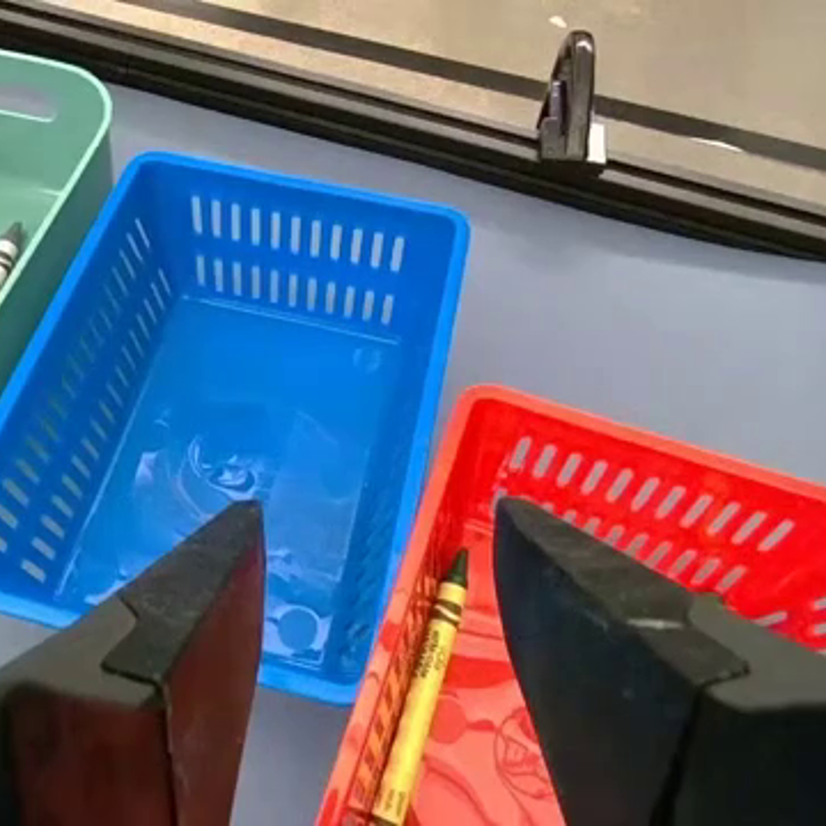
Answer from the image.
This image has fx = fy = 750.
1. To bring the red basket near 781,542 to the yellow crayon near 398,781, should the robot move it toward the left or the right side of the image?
Left
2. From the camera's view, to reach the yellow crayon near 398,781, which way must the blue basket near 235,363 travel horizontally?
Right
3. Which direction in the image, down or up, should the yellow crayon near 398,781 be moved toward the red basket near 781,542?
Up
